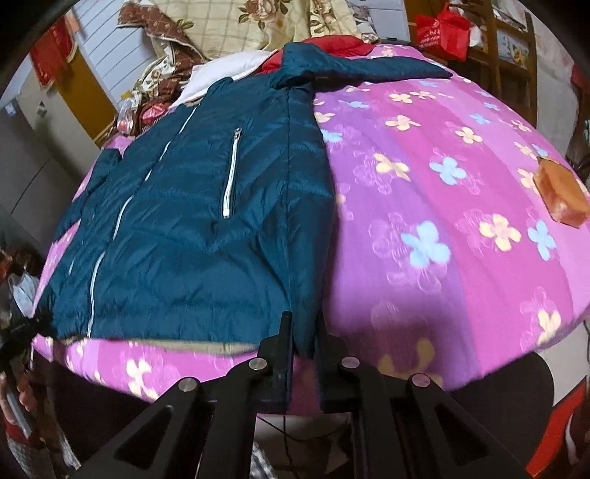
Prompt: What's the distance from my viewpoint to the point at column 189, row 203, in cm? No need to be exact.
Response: Roughly 24 centimeters

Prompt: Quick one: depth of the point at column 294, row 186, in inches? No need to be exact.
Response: Roughly 8 inches

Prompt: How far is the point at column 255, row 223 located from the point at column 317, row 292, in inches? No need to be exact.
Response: Roughly 4 inches

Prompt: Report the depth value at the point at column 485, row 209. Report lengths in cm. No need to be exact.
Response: Roughly 16 centimeters

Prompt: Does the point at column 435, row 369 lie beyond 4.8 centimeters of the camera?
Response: Yes

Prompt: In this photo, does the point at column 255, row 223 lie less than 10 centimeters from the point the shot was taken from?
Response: No

